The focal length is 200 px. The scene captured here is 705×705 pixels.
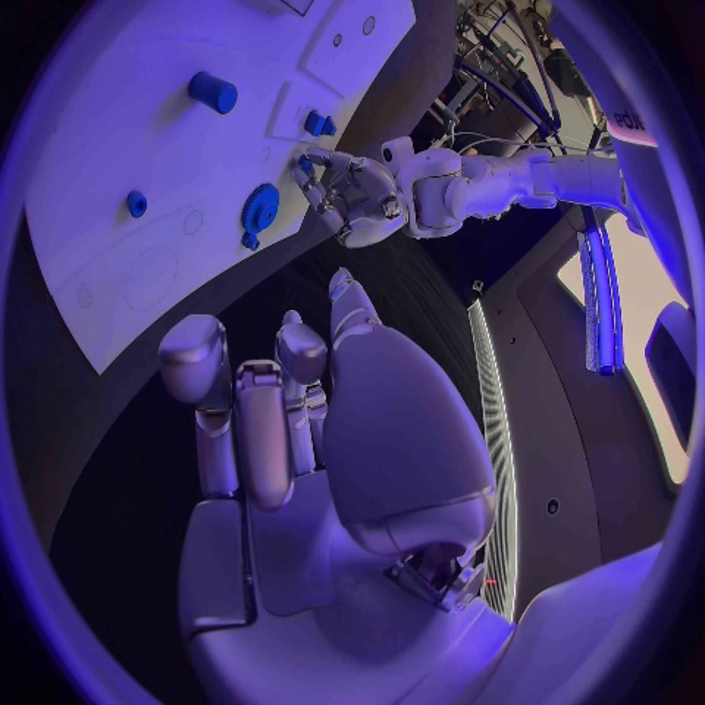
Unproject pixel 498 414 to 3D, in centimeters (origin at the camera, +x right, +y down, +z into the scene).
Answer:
(129.3, 43.1, 137.5)

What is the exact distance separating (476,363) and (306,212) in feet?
7.216

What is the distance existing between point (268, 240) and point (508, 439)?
1.777 meters

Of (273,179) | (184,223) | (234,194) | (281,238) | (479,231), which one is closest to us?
(184,223)

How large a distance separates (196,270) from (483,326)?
106.75 inches

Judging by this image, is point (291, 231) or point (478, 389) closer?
point (291, 231)

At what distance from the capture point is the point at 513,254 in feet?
6.879

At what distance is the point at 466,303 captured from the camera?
2.578 meters

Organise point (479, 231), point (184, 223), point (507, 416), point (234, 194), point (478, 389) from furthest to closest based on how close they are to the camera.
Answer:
point (479, 231)
point (478, 389)
point (507, 416)
point (234, 194)
point (184, 223)

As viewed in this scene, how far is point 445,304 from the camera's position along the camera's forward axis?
2.015 metres

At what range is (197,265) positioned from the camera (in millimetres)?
193

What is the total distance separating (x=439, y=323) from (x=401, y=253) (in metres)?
0.668

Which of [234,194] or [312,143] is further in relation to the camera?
[312,143]

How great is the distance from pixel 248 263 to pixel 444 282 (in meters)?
2.612

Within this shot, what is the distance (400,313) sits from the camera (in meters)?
1.301

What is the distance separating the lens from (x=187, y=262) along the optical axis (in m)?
0.174

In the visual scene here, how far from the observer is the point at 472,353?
1956 millimetres

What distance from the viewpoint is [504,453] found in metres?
1.146

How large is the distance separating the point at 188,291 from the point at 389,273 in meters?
1.422

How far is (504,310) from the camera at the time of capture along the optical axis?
1933 mm

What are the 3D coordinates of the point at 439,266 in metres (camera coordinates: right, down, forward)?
(1.294, -0.960, 2.508)

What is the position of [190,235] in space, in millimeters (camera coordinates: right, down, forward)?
(-166, -98, 156)

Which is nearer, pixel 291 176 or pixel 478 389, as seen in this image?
pixel 291 176
